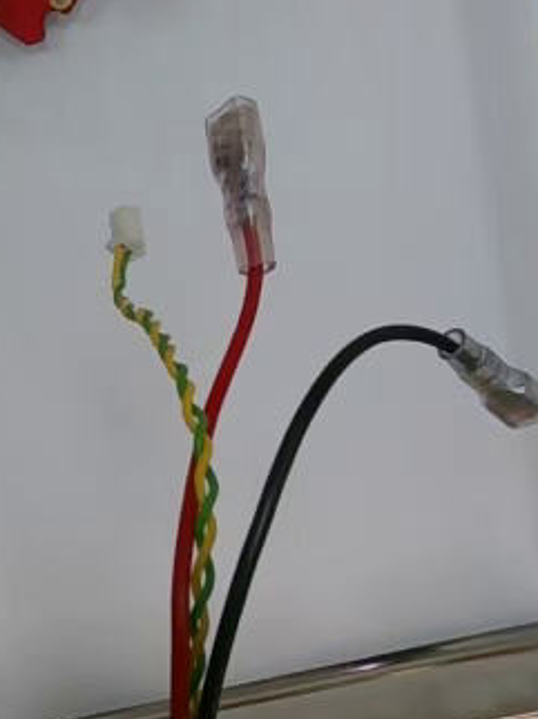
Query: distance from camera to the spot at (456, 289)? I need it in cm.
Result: ~26.1 centimeters
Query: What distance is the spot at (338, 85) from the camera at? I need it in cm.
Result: ~25.0 centimeters
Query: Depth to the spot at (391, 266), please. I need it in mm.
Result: ~258 millimeters
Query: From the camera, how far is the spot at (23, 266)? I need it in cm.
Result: ~24.9 centimeters
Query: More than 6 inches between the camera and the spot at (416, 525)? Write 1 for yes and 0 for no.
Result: 1
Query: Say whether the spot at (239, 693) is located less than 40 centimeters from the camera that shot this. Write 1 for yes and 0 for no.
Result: 1
